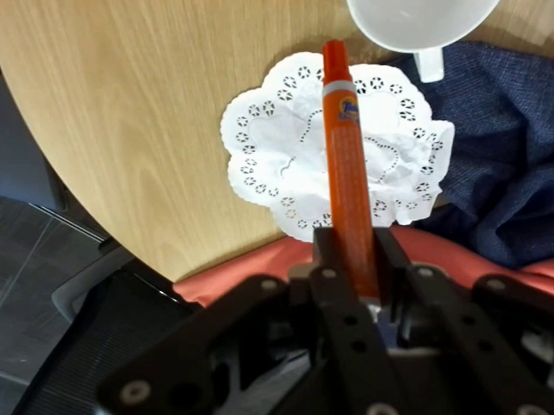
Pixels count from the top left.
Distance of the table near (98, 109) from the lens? 0.412m
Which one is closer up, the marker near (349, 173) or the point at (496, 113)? the marker near (349, 173)
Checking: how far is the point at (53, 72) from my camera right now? 0.383m
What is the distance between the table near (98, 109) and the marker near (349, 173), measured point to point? 0.330m
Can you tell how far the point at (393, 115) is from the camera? 0.387m
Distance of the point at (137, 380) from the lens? 0.085m
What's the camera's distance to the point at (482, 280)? 0.123m
